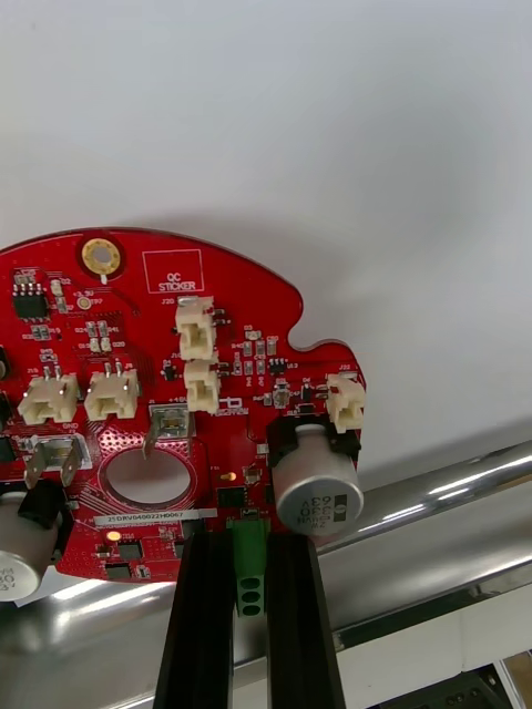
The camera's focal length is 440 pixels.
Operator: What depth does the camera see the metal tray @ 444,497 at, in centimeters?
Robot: about 13.7 cm
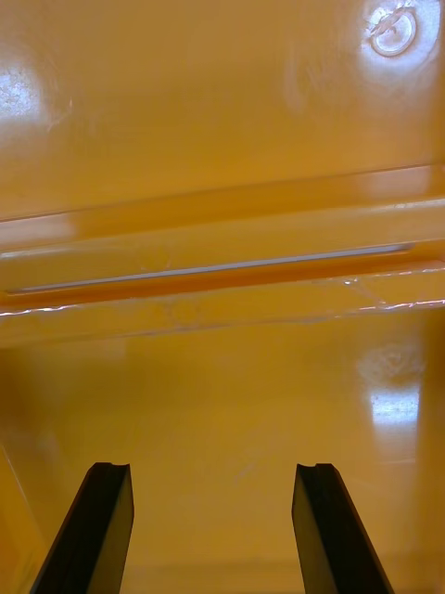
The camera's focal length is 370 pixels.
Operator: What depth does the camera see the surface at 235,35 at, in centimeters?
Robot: about 15.6 cm
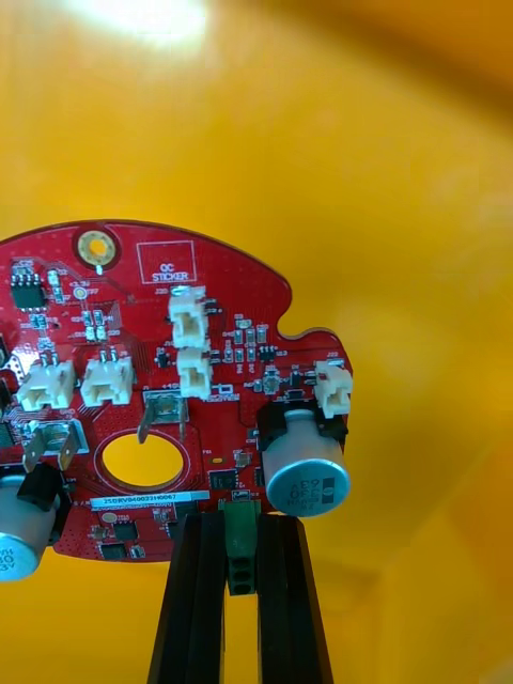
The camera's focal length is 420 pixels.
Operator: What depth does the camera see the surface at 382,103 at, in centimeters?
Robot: about 12.7 cm
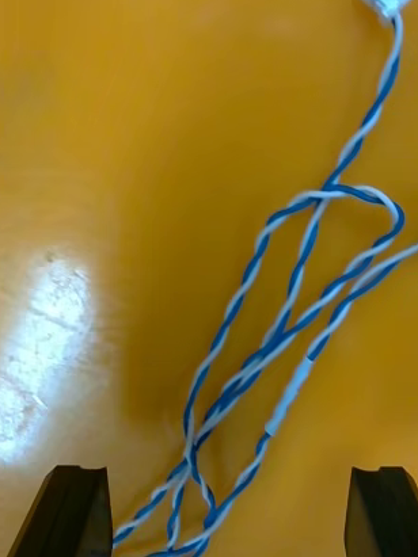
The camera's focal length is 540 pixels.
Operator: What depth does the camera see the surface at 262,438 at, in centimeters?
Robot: about 12.5 cm
